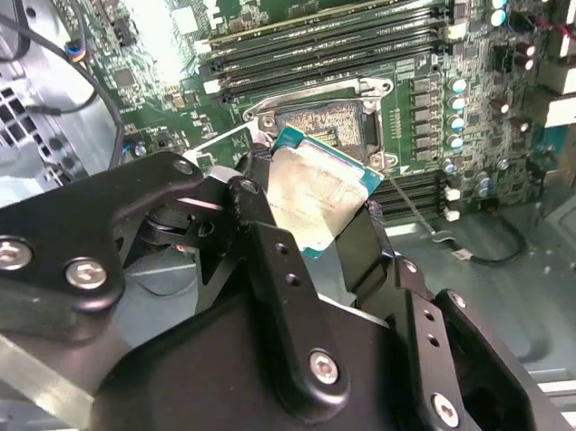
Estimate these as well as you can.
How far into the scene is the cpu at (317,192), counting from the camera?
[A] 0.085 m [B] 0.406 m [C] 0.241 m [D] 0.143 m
D
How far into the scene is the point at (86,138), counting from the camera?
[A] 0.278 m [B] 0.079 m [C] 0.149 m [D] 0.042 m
A
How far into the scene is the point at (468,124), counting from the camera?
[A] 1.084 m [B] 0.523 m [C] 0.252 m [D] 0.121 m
C
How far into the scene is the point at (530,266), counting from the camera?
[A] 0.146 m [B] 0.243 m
B
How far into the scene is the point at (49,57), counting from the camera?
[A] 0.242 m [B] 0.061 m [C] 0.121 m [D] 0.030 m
A
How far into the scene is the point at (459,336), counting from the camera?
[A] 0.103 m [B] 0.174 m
A
